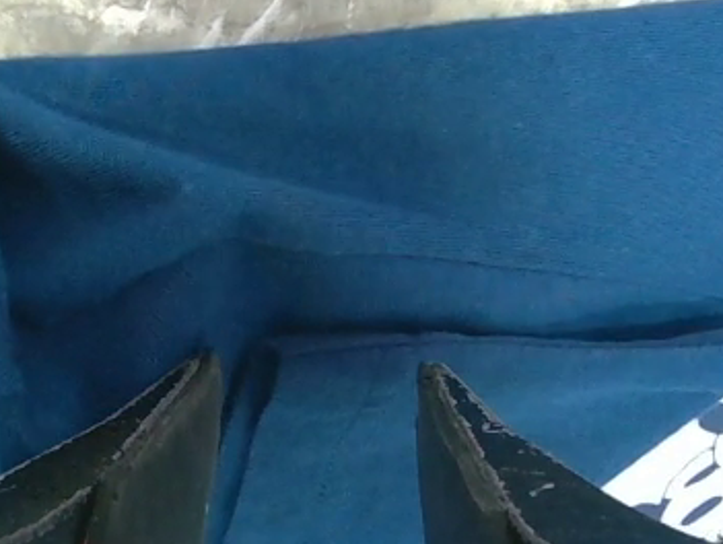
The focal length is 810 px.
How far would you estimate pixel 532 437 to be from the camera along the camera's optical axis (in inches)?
7.15

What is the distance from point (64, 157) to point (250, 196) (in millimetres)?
30

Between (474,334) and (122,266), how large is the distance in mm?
74

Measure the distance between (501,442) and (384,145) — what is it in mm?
67

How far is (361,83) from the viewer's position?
0.145 metres

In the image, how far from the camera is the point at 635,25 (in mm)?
158

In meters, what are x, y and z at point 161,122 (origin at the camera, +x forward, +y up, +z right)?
(0.135, 0.025, -0.034)

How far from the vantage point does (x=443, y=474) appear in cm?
10.4

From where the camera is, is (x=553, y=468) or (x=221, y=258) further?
(x=221, y=258)

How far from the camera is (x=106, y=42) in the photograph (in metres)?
0.136

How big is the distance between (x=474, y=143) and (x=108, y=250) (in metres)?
0.070

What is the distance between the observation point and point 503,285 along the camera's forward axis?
0.166m

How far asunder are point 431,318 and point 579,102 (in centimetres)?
5.1

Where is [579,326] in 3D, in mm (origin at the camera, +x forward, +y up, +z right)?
(176, -12, 47)

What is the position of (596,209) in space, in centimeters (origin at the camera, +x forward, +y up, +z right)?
(16.6, 1.3, 4.8)

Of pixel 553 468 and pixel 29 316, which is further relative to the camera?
pixel 29 316

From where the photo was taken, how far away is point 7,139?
4.80 inches

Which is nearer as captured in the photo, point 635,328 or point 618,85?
point 618,85

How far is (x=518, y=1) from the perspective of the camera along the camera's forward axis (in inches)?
6.02

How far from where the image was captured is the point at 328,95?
5.66 inches

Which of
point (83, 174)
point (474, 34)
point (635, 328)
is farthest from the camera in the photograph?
point (635, 328)

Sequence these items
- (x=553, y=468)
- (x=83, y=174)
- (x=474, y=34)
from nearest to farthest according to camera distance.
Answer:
1. (x=553, y=468)
2. (x=83, y=174)
3. (x=474, y=34)

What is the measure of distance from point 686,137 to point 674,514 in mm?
108
